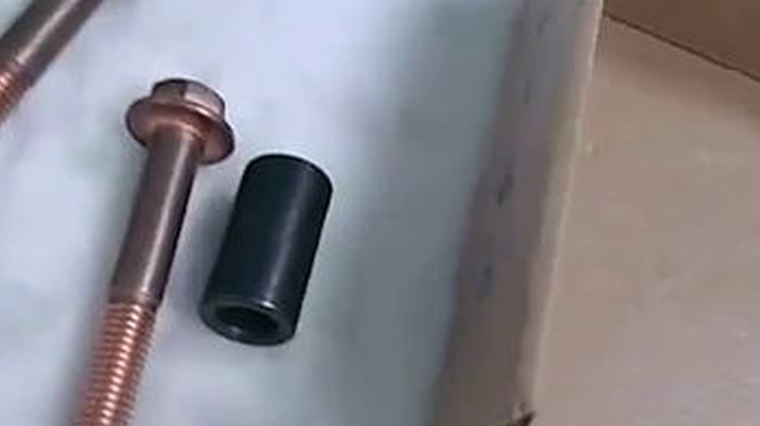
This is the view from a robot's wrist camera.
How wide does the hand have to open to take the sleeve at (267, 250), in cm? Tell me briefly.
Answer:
A gripper closing on the sleeve at (267, 250) needs an opening of about 1.6 cm.
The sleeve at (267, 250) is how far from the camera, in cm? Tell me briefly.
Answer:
The sleeve at (267, 250) is at a depth of 17.5 cm.
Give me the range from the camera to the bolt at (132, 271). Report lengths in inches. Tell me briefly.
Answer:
The estimated depth of the bolt at (132, 271) from the camera is 6.7 in.
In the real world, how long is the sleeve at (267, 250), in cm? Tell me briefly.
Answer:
Based on the photo, the length of the sleeve at (267, 250) is estimated at 3.6 cm.
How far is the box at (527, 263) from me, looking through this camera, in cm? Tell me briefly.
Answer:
The camera is separated from the box at (527, 263) by 16.1 cm.
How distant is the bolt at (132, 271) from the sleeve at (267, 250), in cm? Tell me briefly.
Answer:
The sleeve at (267, 250) and the bolt at (132, 271) sit about 2.3 cm from each other.
